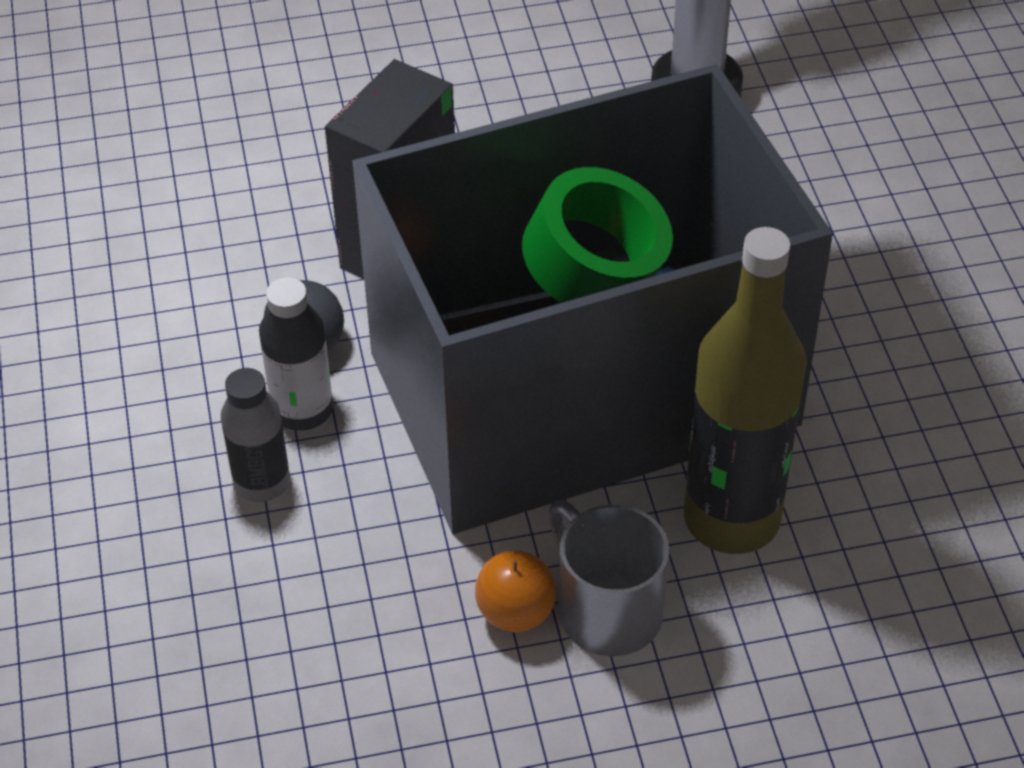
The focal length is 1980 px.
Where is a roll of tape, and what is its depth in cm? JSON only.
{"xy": [606, 210], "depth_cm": 153.6}
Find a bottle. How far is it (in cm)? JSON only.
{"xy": [746, 408], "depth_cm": 138.4}
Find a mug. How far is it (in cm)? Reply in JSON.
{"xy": [612, 563], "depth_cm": 149.8}
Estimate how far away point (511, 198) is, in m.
1.57
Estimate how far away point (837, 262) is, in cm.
171.6
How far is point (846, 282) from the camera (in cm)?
170.0
